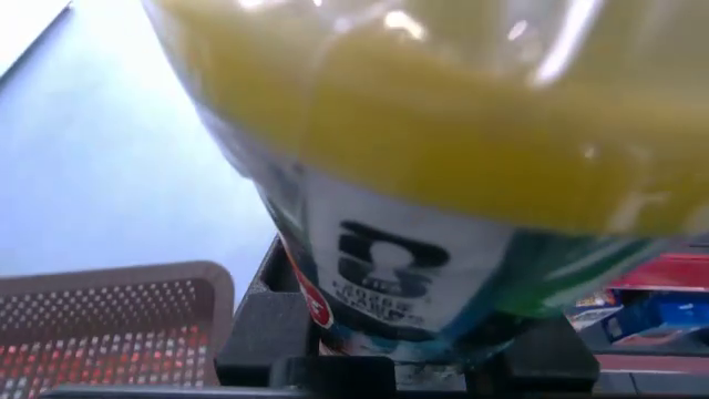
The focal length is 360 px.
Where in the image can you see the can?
(443, 165)

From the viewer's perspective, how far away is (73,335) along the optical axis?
0.350 meters

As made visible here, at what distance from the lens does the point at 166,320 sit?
359 millimetres

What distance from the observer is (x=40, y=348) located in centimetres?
34.7

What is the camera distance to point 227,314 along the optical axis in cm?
32.4
